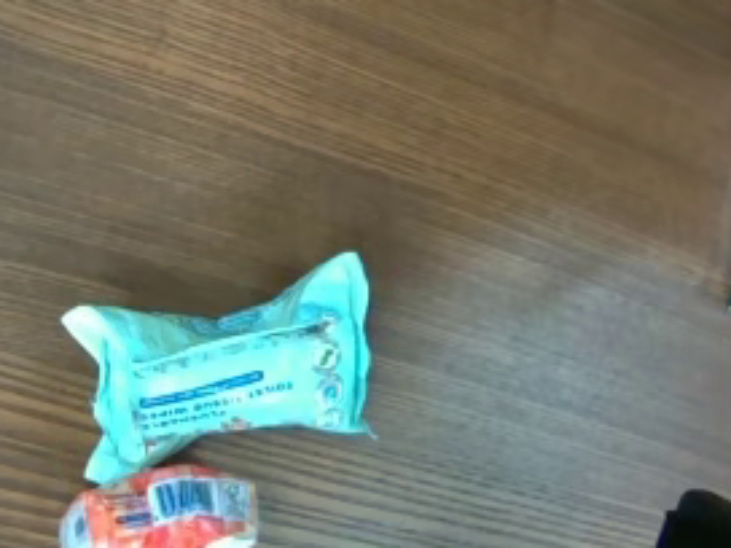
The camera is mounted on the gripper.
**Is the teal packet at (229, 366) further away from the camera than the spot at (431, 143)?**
Nope.

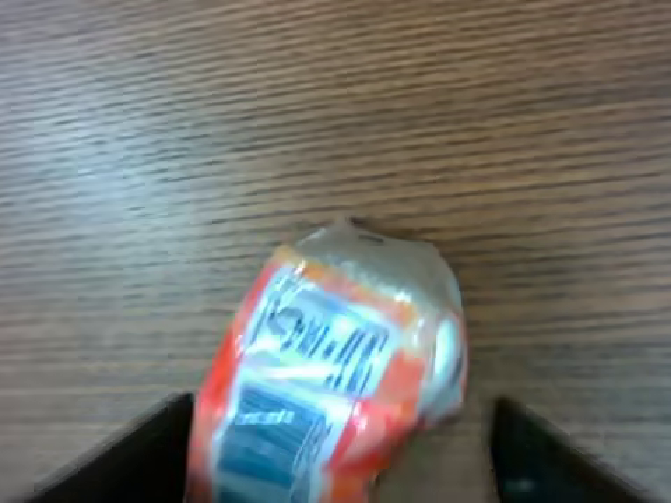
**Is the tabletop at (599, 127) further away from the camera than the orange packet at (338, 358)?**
Yep.

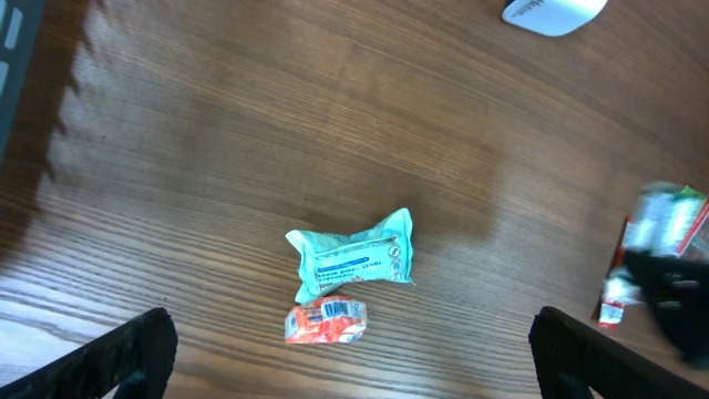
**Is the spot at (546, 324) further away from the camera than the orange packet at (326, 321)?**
Nope.

